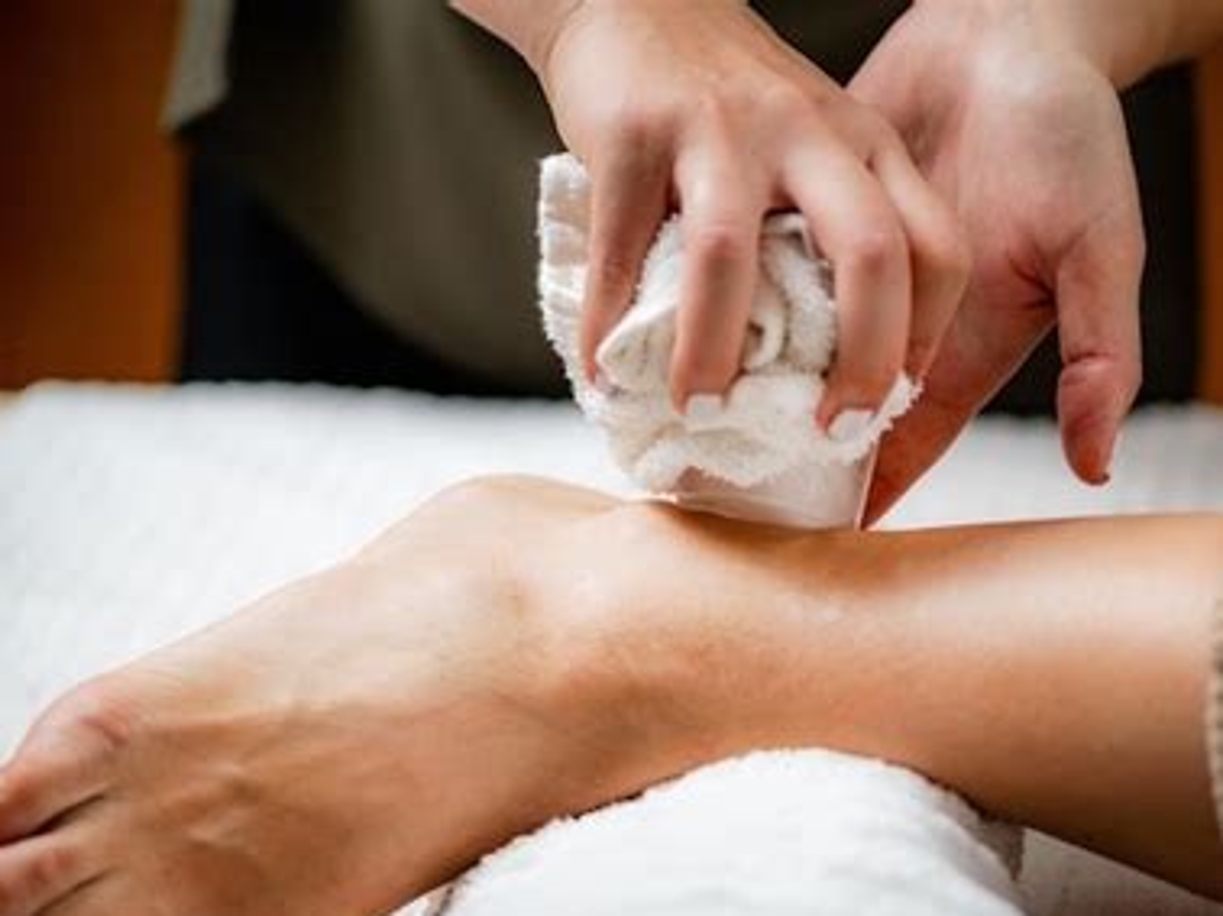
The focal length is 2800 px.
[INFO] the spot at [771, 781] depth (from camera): 765 mm
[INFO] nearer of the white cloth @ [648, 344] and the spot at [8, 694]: the white cloth @ [648, 344]
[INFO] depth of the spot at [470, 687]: 811 mm
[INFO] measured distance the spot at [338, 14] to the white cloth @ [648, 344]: 426 mm
